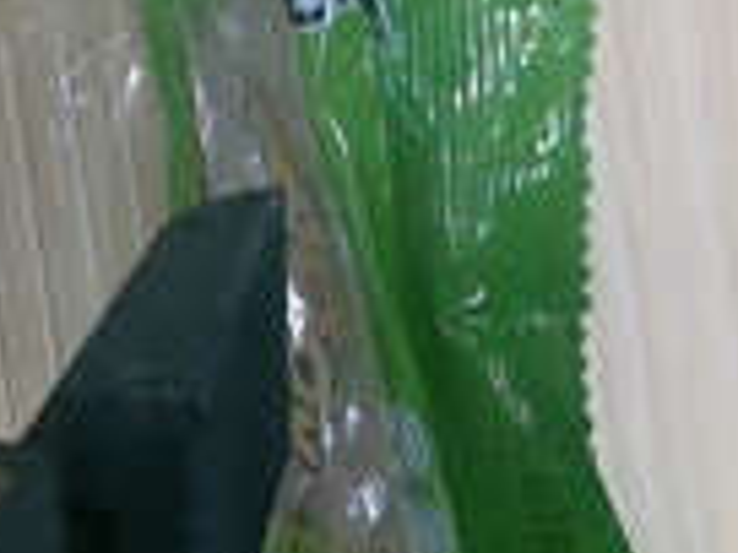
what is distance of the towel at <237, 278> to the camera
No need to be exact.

Not visible.

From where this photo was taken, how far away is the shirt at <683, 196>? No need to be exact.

Not in frame.

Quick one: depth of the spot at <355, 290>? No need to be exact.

12 cm.

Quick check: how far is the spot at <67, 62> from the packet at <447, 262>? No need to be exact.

15 cm.

